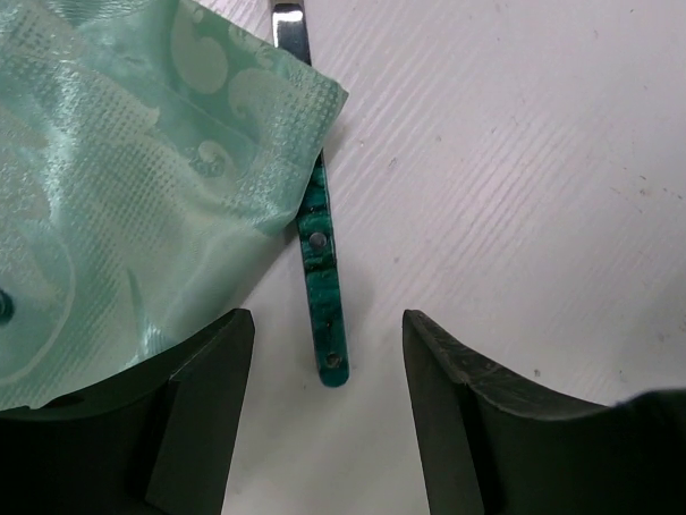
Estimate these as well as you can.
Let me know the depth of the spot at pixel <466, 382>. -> about 8.4 cm
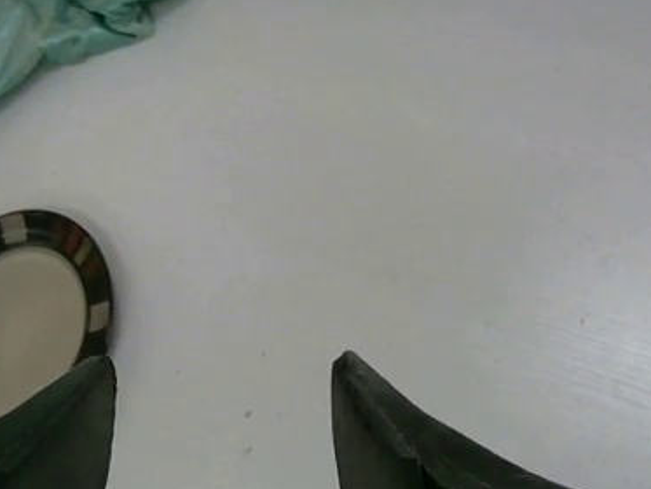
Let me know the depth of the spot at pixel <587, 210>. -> about 49.4 cm
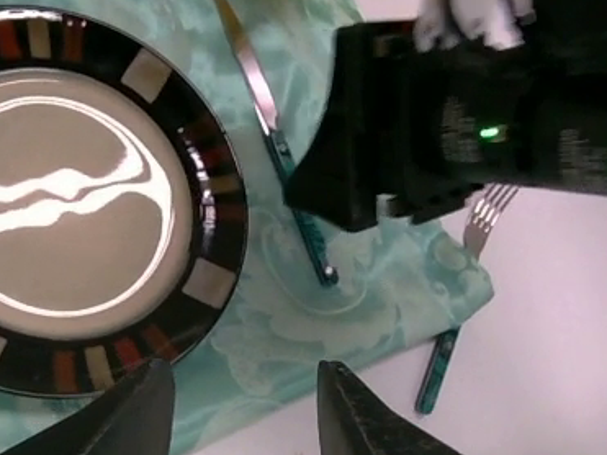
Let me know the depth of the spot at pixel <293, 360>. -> about 41.7 cm
